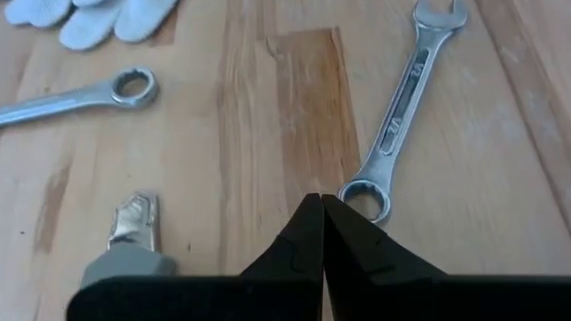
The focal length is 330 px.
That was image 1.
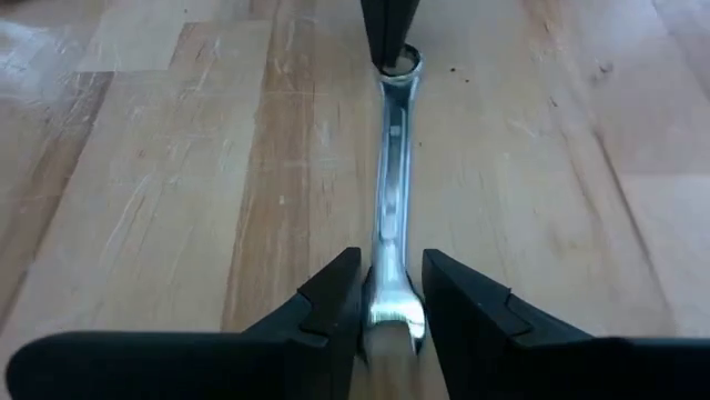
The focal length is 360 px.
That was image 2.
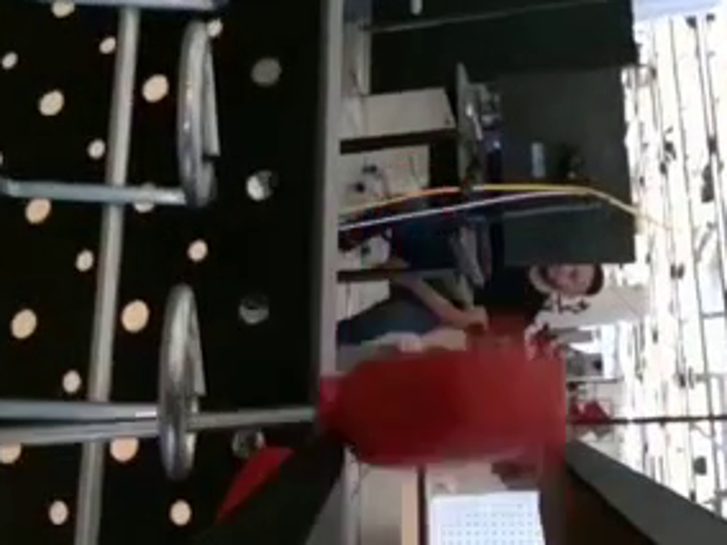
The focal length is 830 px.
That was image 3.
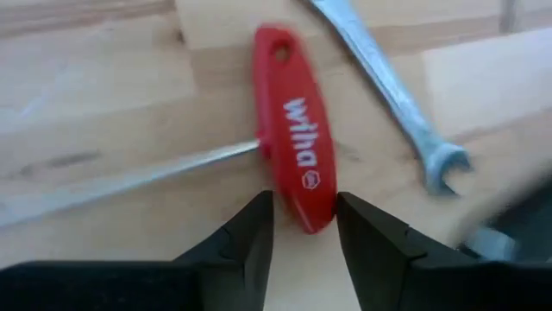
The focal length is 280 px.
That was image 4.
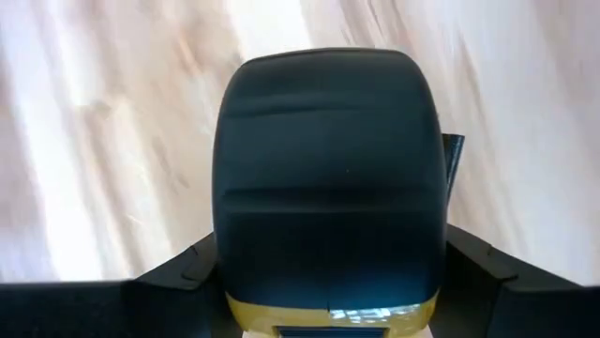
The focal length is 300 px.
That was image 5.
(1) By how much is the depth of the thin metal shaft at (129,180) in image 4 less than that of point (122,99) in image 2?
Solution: 5.8 cm
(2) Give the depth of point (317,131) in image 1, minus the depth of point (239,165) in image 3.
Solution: -2.4 cm
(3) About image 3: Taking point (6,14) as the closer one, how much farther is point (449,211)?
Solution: 231.8 cm
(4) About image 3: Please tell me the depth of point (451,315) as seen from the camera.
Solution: 284.8 cm
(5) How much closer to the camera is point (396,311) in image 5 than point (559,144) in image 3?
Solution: 268.3 cm
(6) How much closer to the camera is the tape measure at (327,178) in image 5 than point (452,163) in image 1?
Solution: 6.5 cm
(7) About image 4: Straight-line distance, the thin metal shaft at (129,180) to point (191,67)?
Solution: 4.5 cm
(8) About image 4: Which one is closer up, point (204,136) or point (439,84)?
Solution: point (204,136)
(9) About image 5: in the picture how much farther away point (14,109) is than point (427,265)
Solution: 16.5 cm
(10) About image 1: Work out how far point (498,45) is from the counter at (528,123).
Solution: 4.2 cm
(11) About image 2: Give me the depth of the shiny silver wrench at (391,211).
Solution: 12.4 cm
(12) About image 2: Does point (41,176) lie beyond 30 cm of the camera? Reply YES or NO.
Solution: NO
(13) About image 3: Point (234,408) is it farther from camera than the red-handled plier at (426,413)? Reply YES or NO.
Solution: YES
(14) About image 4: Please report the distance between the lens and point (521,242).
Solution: 12.2 cm
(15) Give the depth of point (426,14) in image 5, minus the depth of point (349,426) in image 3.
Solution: 8.3 cm
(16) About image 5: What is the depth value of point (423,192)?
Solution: 6.3 cm
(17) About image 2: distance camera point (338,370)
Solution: 6.9 cm
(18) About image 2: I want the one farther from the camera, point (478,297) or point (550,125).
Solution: point (550,125)
